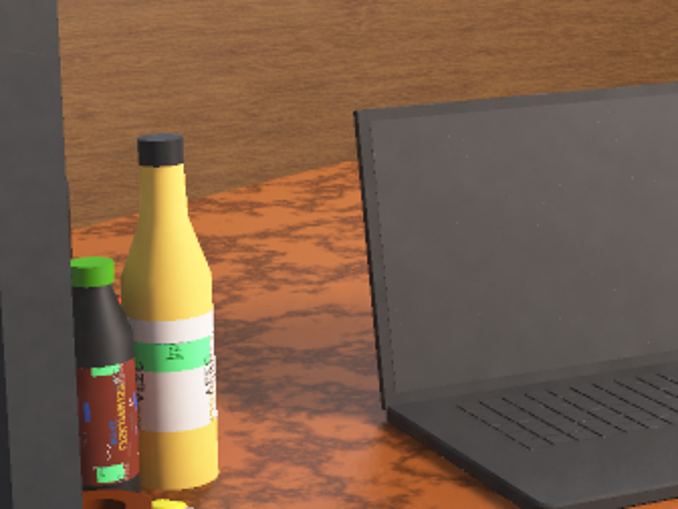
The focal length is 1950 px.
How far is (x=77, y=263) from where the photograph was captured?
1.25m

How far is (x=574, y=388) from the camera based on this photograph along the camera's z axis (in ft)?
4.75

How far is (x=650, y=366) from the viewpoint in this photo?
1504 mm

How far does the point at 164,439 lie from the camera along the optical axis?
4.225 feet

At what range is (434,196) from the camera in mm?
1435

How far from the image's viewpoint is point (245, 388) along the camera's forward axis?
1516 mm

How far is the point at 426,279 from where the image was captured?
143.3cm

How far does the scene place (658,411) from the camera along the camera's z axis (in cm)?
139.2

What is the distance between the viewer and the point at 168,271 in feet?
4.15
